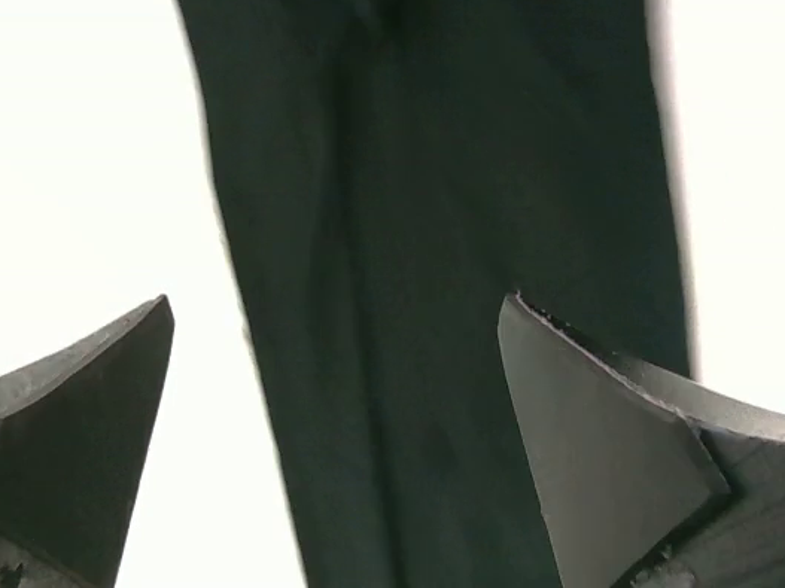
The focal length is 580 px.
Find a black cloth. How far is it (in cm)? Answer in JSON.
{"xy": [422, 45], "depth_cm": 29.7}
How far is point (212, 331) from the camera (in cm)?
40.4
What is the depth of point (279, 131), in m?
0.35
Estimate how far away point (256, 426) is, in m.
0.40
